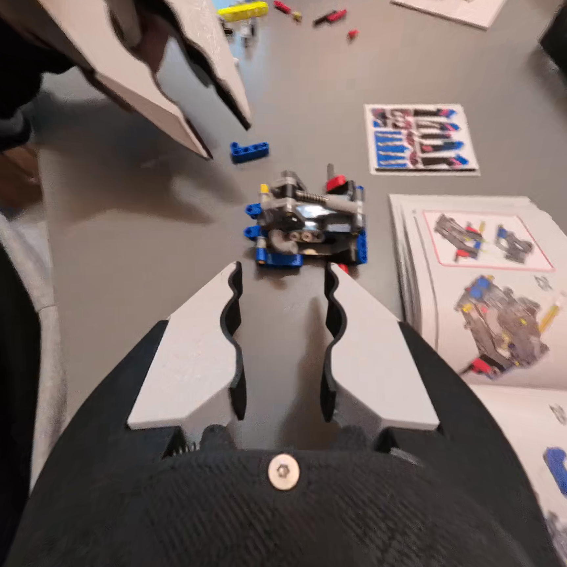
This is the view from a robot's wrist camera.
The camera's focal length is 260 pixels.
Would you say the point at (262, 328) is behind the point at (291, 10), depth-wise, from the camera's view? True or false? False.
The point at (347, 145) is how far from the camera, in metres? 0.227 m.
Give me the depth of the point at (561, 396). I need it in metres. 0.148 m.
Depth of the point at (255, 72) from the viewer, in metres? 0.263 m.
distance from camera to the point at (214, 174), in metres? 0.220 m.
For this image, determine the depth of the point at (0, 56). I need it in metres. 0.206 m.
